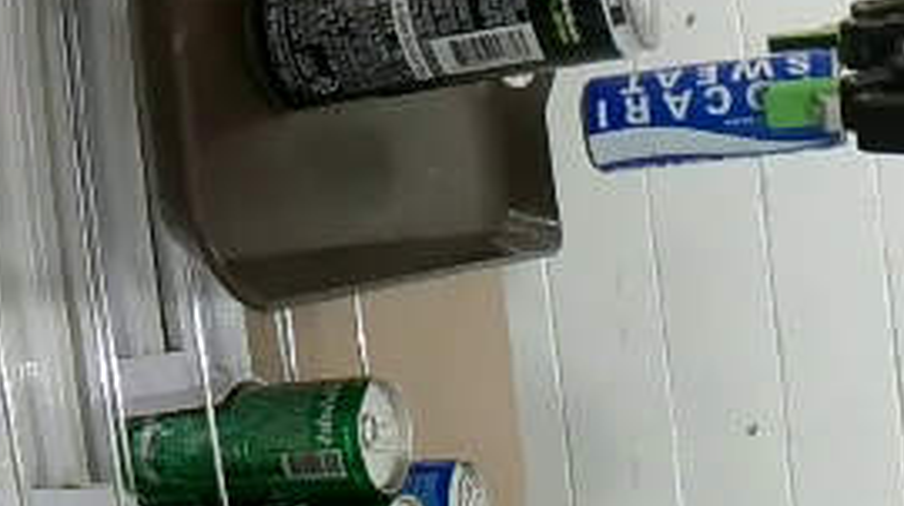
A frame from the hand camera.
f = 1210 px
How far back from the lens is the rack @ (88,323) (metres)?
0.530
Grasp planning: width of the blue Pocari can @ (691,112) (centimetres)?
4.7
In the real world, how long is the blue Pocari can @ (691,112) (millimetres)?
129
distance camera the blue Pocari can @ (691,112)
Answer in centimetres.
58.5
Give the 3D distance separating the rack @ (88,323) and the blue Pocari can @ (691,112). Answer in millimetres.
306
